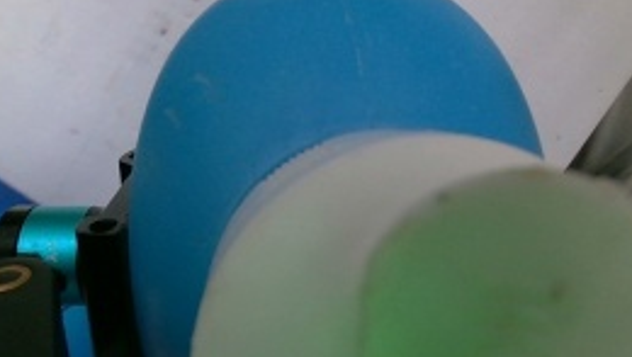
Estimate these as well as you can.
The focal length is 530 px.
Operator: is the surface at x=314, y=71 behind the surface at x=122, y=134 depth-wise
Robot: No.
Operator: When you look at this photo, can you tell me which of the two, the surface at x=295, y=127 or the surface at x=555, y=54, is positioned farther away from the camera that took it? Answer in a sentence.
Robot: I'd go with the surface at x=555, y=54.
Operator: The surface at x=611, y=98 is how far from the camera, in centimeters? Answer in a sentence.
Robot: The surface at x=611, y=98 sits about 39.6 centimeters away.
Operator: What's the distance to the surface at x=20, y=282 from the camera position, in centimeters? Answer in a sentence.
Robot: The depth is 8.1 centimeters.
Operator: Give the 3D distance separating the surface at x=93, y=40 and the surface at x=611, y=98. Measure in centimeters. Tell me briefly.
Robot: Approximately 37.1 centimeters.
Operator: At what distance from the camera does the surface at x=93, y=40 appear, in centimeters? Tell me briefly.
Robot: 35.1 centimeters or so.
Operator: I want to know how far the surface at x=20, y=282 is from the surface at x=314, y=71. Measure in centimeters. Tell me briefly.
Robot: Estimated: 5.9 centimeters.
